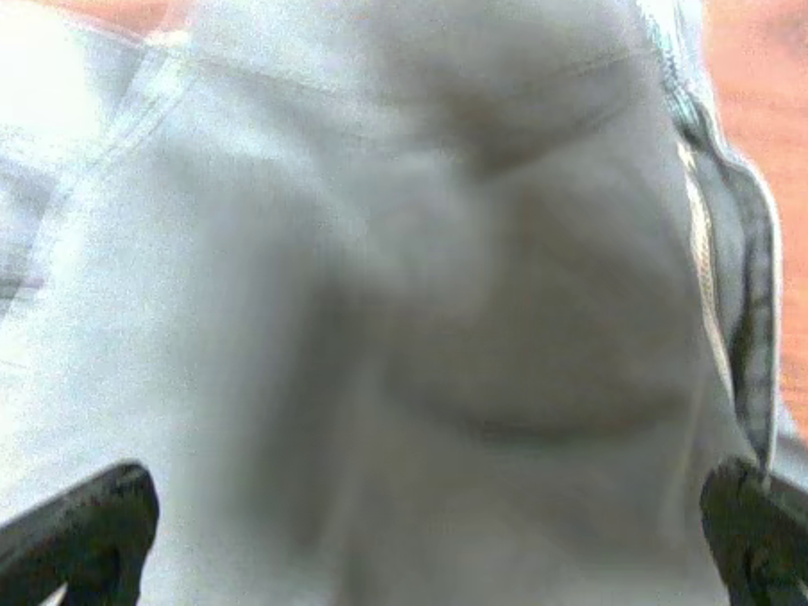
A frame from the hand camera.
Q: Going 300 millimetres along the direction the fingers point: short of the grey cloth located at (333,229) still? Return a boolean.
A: False
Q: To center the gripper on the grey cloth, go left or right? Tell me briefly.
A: Left.
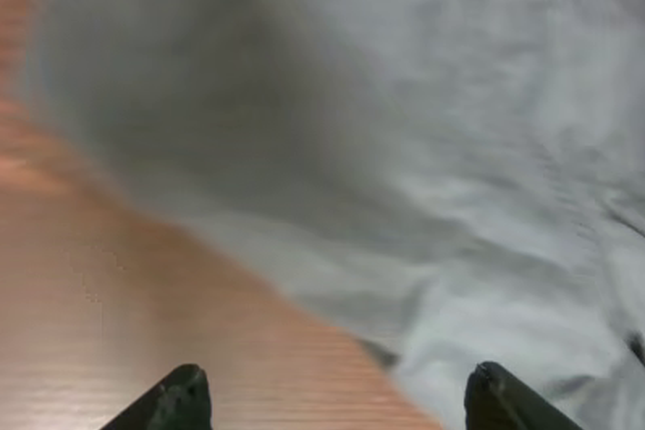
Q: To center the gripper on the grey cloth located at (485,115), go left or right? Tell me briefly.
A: Right.
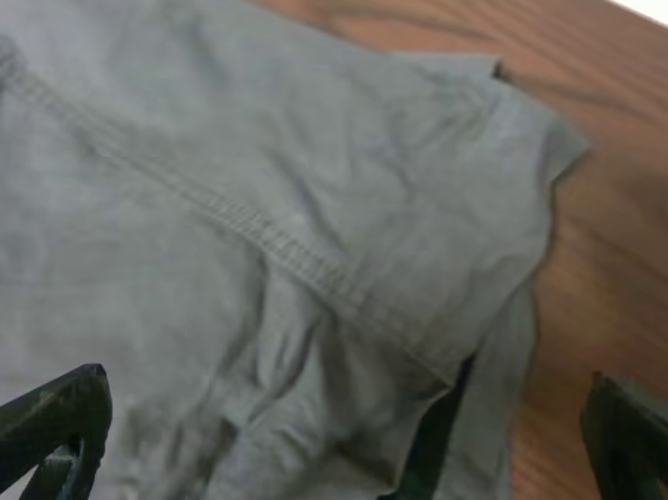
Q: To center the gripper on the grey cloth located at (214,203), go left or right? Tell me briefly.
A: Left.
